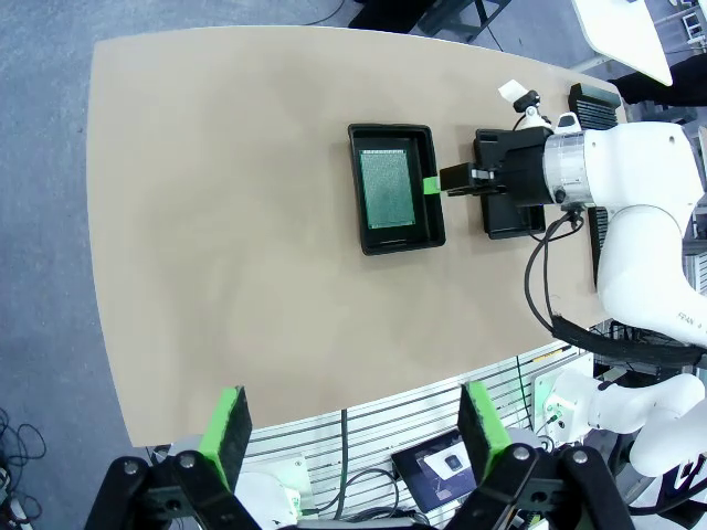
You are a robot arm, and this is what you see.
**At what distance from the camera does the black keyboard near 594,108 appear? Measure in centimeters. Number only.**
75.3

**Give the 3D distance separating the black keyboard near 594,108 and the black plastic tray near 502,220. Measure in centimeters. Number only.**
41.7

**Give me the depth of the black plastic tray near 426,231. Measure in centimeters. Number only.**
62.1

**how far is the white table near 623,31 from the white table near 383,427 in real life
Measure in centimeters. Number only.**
135.0

